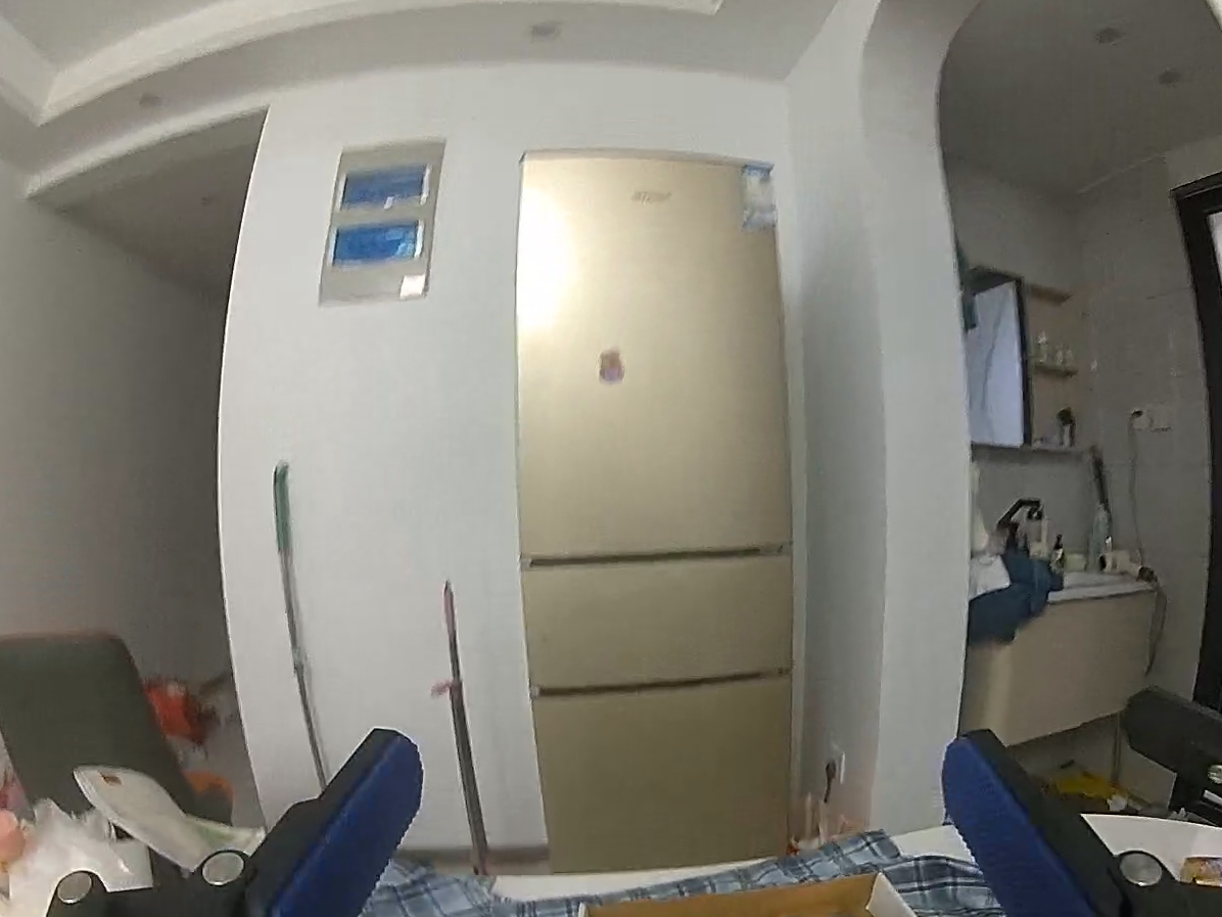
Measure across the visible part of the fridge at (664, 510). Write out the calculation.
Real size ~ 51.4 cm
Edge pixels: (520, 513), (790, 508)
Apparent size = sqrt((790 - 520)**2 + (513 - 508)**2) = 270 px
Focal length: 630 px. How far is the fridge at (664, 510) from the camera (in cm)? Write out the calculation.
Distance from the camera = focal length * real size / apparent size = 630 * 51.4 / 270 = 119.9 cm
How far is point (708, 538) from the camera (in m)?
1.189
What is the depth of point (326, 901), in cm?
7.0
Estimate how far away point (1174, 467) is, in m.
1.614
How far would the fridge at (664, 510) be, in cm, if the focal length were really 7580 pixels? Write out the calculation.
Distance from the camera = focal length * real size / apparent size = 7580 * 51.4 / 270 = 1443.0 cm
